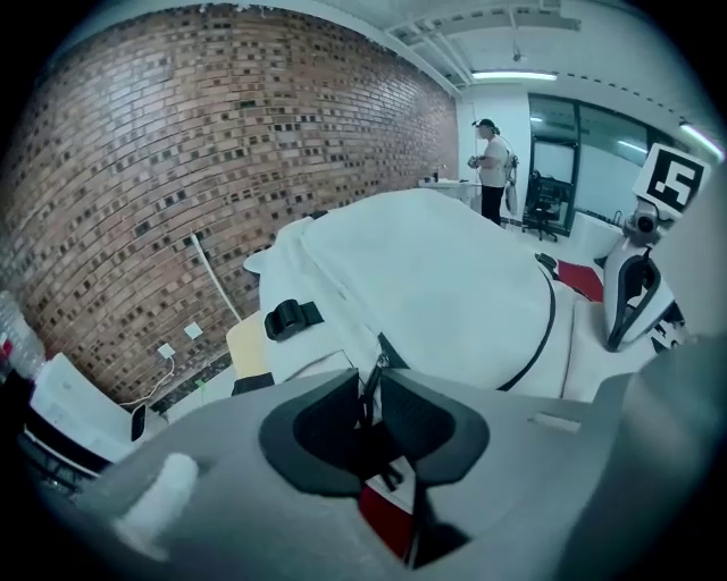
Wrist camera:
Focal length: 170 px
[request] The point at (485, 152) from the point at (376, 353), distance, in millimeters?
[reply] Around 2390 mm.
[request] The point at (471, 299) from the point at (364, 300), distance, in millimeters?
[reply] Around 96 mm.
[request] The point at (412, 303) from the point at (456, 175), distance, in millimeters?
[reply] Around 3802 mm.
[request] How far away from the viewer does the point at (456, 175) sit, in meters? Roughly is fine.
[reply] Around 2.76 m.
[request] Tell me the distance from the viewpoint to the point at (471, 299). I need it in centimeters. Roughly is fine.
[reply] Around 14 cm.
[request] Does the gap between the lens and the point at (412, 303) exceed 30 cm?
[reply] No.
